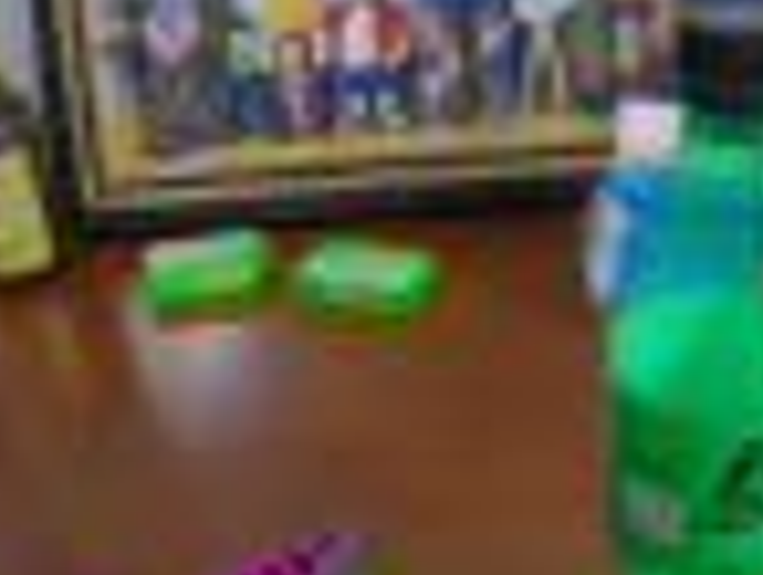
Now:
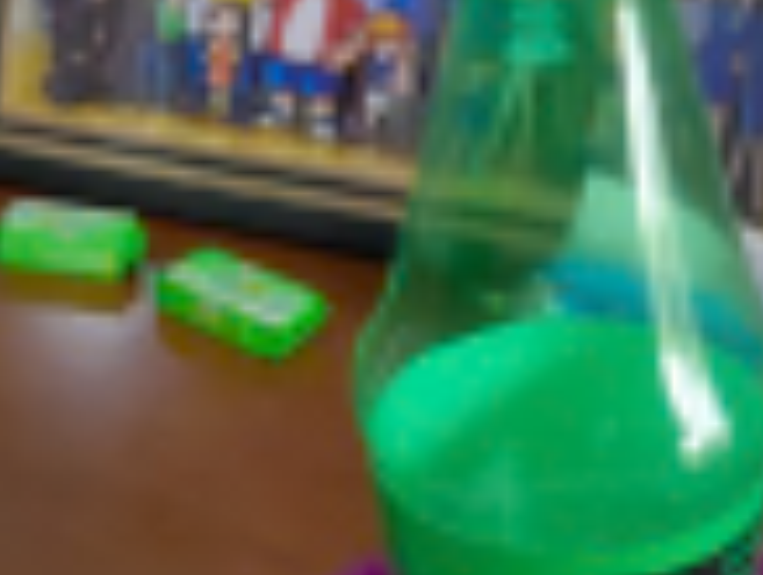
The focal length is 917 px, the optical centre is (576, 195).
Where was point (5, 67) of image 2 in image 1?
[106, 141]
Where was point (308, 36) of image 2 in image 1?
[362, 46]
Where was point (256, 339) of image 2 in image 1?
[386, 304]
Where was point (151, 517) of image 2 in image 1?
[345, 457]
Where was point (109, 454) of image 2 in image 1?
[297, 421]
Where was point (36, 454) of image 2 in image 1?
[239, 437]
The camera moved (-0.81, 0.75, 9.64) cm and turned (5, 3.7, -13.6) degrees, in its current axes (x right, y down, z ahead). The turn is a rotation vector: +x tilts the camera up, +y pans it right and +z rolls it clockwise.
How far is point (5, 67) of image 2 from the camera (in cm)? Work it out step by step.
Same point in image 1: (106, 141)
Lens distortion: too large to triangulate
Estimated depth: about 49.8 cm
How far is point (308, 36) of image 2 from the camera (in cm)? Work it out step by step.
Same point in image 1: (362, 46)
Lens distortion: too large to triangulate
Estimated depth: about 52.0 cm
